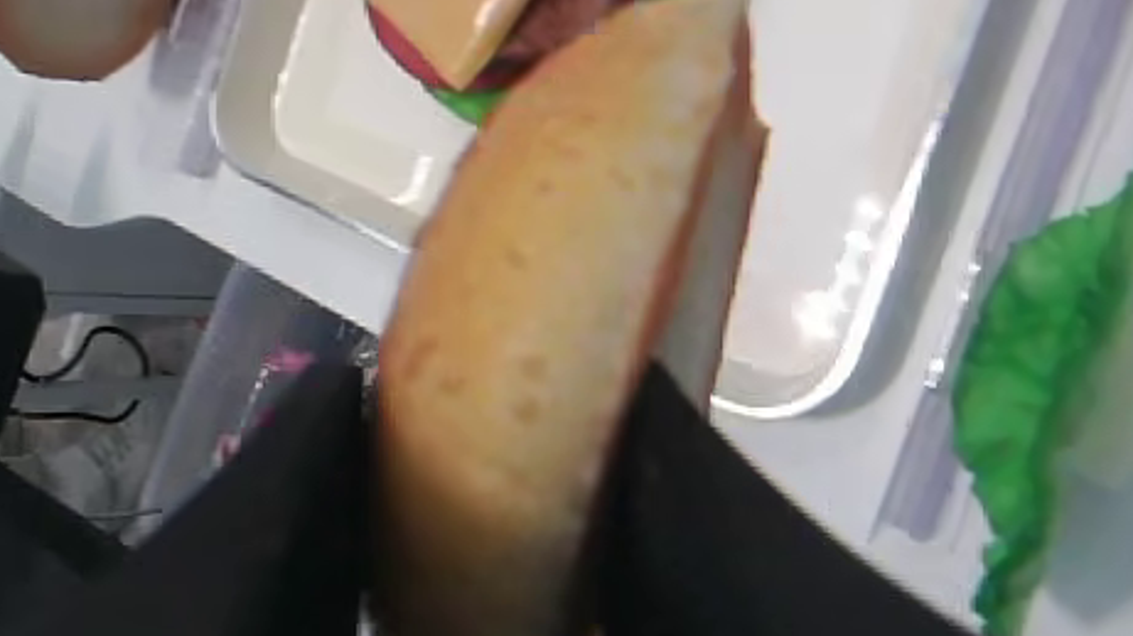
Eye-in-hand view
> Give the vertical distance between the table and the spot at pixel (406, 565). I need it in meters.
0.272
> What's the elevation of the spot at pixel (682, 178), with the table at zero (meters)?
0.262
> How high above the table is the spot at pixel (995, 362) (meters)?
0.073
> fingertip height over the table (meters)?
0.254
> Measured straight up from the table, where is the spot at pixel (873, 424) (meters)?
0.000
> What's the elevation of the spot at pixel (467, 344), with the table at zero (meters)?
0.275
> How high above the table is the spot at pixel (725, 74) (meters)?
0.252
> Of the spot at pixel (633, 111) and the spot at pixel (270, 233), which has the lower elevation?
spot at pixel (270, 233)
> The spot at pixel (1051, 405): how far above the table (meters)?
0.080
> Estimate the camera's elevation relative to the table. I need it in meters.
0.362
